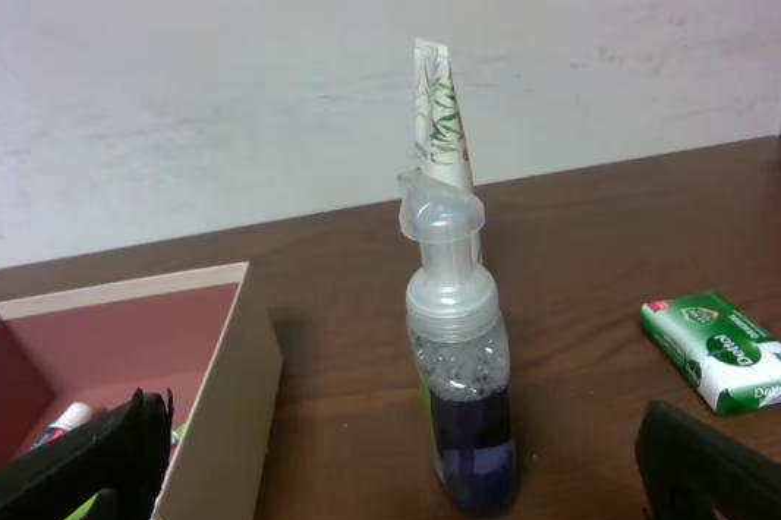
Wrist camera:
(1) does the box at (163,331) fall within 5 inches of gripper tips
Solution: No.
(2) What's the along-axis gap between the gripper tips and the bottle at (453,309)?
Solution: The axial distance from the jaws to the bottle at (453,309) is 3.8 inches.
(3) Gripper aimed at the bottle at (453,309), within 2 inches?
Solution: Yes.
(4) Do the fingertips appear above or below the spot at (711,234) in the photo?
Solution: The fingertips appear below the spot at (711,234) in the photo.
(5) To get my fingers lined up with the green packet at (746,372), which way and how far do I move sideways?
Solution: The left/right gap between the gripper fingers and the green packet at (746,372) measures 7.8 inches to the right.
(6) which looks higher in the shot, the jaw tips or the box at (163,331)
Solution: In the shot, the box at (163,331) appears higher than the jaw tips.
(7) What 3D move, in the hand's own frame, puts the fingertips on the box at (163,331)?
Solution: In the gripper's frame, the offset from the fingertips to the box at (163,331) is 7.0 inches to the left, 4.8 inches down and 8.8 inches forward.
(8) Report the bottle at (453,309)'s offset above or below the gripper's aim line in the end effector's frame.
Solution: The up/down offset of the bottle at (453,309) from the tool axis, in the end effector's frame, is 1.0 inches down.
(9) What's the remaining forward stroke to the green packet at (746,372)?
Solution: Moving straight along its axis, the tool tip reaches the level of the green packet at (746,372) after 5.9 inches.
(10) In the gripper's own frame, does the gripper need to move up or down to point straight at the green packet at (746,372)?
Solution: For pointing at the green packet at (746,372), the required vertical shift in the gripper's frame is down.
